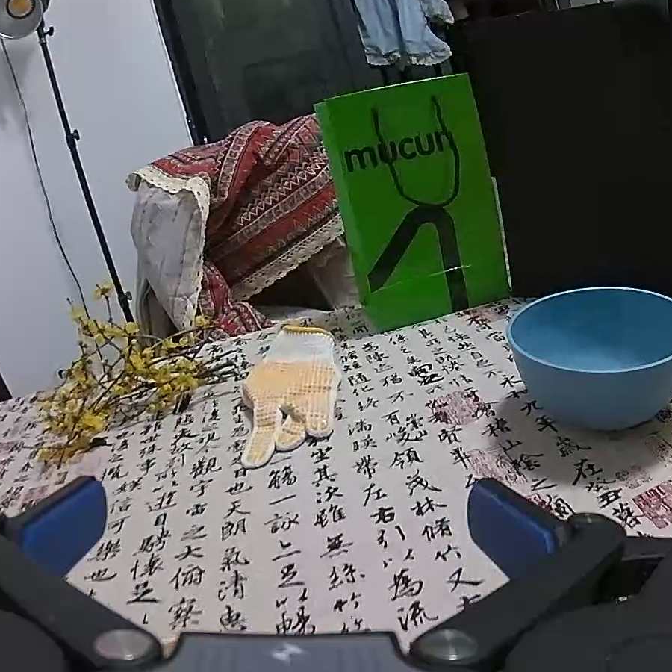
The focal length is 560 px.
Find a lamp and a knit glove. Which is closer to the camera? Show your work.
Lamp: pixel (16, 12), depth ≈ 132.8 cm
Knit glove: pixel (289, 393), depth ≈ 51.6 cm
Depths: 51.6 < 132.8
Closer to the camera: knit glove
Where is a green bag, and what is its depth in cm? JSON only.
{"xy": [405, 150], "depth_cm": 56.3}
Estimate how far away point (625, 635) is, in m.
0.051
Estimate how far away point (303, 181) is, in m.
1.116
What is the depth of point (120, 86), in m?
1.688
